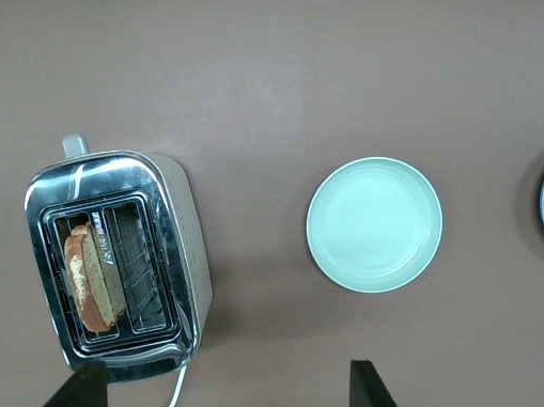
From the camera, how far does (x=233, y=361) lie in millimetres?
632

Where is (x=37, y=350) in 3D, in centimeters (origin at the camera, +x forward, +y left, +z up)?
(61.2, 35.9, -22.7)

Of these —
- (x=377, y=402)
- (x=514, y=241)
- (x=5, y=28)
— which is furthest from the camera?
(x=514, y=241)

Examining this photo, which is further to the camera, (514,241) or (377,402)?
(514,241)

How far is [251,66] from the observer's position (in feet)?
1.939

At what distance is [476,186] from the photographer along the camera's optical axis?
0.627m

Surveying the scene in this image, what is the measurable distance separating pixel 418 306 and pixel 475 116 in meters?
0.294

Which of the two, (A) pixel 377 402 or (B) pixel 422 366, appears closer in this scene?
(A) pixel 377 402

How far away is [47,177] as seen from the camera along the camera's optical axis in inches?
16.17

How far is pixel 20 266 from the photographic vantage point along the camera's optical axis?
23.57 inches

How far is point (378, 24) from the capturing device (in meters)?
0.596

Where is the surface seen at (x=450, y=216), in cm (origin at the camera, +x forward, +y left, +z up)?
(63.0, -26.7, -2.0)

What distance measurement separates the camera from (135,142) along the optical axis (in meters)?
0.592

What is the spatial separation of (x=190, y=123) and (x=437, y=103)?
14.13 inches

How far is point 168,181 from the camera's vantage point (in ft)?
1.477

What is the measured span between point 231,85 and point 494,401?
64.0 cm

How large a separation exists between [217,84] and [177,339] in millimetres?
351

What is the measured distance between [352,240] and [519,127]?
11.72 inches

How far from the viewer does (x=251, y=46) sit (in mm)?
588

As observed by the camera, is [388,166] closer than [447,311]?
Yes

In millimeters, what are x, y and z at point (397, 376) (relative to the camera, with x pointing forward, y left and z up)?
(650, -196, -273)

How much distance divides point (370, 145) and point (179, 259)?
33.4 centimetres

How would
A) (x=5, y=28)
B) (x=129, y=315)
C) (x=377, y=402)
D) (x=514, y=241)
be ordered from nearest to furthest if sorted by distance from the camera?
(x=377, y=402) < (x=129, y=315) < (x=5, y=28) < (x=514, y=241)
